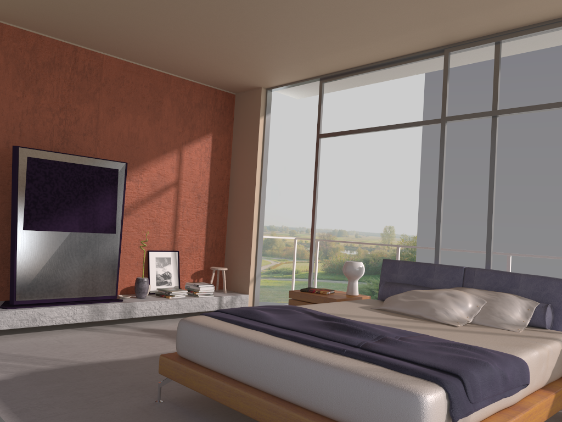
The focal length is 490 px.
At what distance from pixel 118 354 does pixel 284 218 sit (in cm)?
1956

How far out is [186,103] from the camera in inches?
261

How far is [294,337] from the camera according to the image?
2.72m

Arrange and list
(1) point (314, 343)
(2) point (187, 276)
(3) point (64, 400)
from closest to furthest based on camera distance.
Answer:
1. (1) point (314, 343)
2. (3) point (64, 400)
3. (2) point (187, 276)

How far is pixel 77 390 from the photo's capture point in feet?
10.9

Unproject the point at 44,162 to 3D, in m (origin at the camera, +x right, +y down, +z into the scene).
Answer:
(-2.41, -0.49, 4.97)

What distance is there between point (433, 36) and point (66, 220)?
13.7 feet

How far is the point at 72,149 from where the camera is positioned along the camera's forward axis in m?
5.55

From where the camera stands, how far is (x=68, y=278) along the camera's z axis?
507 centimetres

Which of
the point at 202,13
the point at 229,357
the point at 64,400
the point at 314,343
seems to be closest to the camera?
the point at 314,343

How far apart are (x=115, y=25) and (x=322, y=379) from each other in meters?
4.21

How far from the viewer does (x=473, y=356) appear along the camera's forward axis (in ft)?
8.08

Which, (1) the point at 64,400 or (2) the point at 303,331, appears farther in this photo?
(1) the point at 64,400

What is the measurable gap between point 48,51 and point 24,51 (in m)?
0.25

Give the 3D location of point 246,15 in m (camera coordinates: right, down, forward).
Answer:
(-0.33, -1.82, 4.55)

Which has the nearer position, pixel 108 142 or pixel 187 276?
pixel 108 142

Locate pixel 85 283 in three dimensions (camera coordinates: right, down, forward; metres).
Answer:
(-2.09, 0.77, 5.20)

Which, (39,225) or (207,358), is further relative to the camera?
(39,225)

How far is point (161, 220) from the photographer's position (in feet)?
20.9

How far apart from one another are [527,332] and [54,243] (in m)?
4.38

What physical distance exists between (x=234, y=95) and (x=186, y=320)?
15.4ft

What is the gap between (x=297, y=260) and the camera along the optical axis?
2377 cm

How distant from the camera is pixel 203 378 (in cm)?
288
